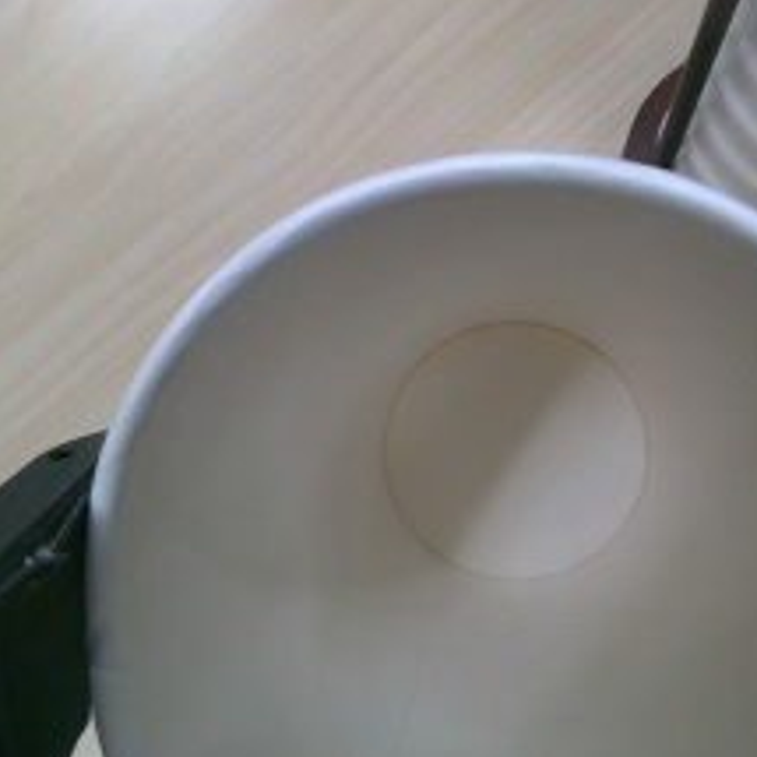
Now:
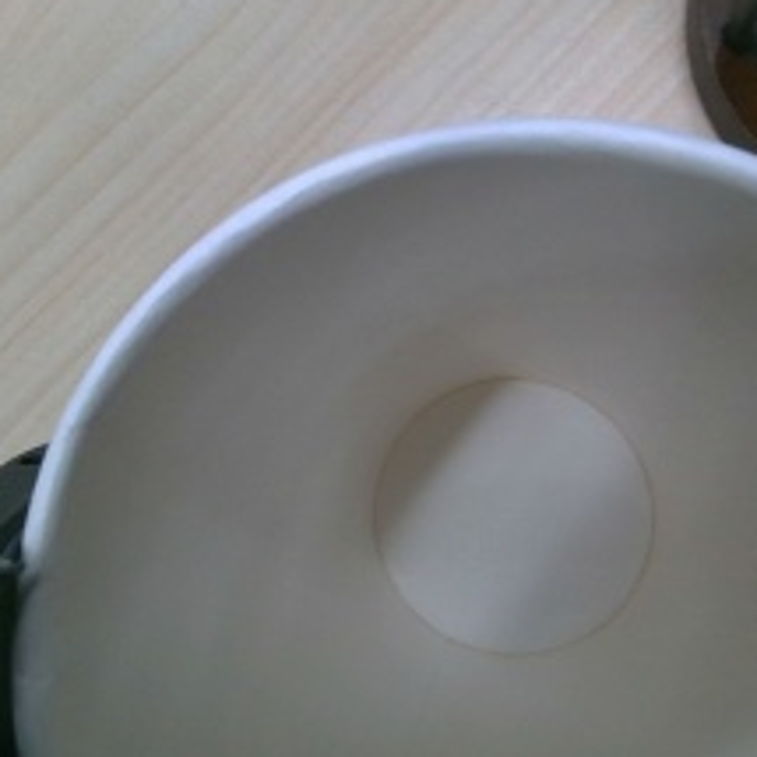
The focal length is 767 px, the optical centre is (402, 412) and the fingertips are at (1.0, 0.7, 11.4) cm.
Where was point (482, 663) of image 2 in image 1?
[489, 587]
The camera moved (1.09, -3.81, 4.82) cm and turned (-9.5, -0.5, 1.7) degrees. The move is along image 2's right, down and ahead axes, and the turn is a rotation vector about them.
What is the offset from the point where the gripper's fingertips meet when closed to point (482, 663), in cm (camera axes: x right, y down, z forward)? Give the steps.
Match in image 1: (489, 587)
Lens distortion: small
Without the rotation = (489, 587) rotated by (9.5, 0.5, -1.7) degrees = (497, 454)
Disparity in y = 454 - 663 = -209 px
Pixels from centre = 454 - 412 = 42 px
Depth = (focal length · move down - pixels from centre · move ahead) / disparity = (767 · (-3.81) - 42 · 4.82) / (-209) = (-2922.27 - 202.44) / (-209) = -3124.71 / (-209) = 15.0 cm
Right of the camera = (x - centre x) · depth / focal length = (482 - 402) · 15.0 / 767 = 1.6 cm
Down from the camera = (y - centre y) · depth / focal length = (663 - 412) · 15.0 / 767 = 4.9 cm
Offset = (right, down, depth) - fingertips = (1.6, 4.9, 15.0) - (1.0, 0.7, 11.4) = (0.6, 4.2, 3.6) cm
Would the fingertips close on that exact spot? no
